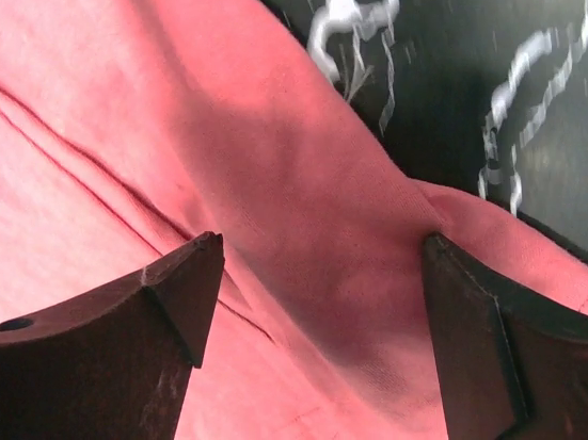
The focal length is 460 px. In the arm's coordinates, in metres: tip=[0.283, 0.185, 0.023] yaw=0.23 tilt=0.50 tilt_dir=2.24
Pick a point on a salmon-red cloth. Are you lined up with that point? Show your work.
Salmon-red cloth: pixel (121, 119)
Spot straight below the gripper: (319, 243)
Gap right in the picture ~ -0.067 m
Gap up in the picture ~ 0.036 m
Picture right, in the arm's axes = (cos(yaw), sin(yaw)) = (cos(0.23), sin(0.23)) = (0.974, 0.228)
Picture up, in the arm's axes = (-sin(yaw), cos(yaw)) = (-0.228, 0.974)
Move = gap right * picture right + gap up * picture up = -0.067 * (0.974, 0.228) + 0.036 * (-0.228, 0.974) = (-0.073, 0.020) m
Goal = tip + move = (0.283, 0.185) + (-0.073, 0.020) = (0.210, 0.205) m
Distance to move = sqrt((-0.073)**2 + 0.020**2) = 0.076 m
Lined up (within 0.02 m)? 0.076 >= 0.02, so no
